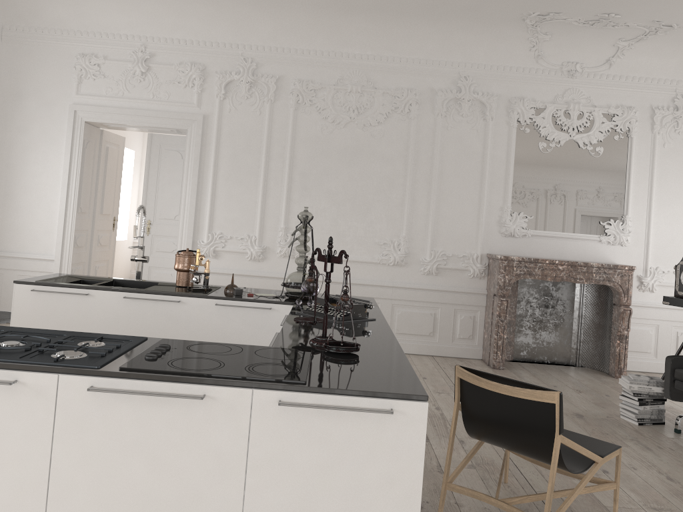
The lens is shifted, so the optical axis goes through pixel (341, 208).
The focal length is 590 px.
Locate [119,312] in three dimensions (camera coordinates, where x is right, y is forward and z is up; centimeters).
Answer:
(-149, 395, -69)

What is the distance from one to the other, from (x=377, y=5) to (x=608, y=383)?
185 inches

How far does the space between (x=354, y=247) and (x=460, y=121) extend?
6.36ft

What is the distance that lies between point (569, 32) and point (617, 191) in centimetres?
195

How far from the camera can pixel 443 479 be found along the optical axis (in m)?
2.90

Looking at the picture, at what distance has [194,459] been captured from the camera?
191 cm

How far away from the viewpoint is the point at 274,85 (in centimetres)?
691

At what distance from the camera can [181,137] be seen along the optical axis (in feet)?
24.5

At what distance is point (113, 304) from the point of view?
394 cm

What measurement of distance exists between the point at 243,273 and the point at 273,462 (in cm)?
501

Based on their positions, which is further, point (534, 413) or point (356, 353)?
point (534, 413)

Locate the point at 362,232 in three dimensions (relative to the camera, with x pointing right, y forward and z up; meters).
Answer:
(0.25, 6.91, -0.28)

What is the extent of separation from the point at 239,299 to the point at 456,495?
1.78 metres

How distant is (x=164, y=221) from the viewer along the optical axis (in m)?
7.46

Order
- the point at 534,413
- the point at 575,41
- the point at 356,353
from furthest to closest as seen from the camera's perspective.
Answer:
the point at 575,41 → the point at 534,413 → the point at 356,353

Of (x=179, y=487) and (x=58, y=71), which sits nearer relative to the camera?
(x=179, y=487)

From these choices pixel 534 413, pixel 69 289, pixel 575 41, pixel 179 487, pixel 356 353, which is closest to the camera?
pixel 179 487

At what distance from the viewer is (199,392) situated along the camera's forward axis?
192 centimetres

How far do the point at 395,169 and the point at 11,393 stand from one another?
17.8ft

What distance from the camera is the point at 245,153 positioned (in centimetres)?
692

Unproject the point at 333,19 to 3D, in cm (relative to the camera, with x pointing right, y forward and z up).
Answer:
(-10, 673, 216)

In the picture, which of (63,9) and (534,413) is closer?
(534,413)

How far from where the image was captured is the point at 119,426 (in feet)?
6.28
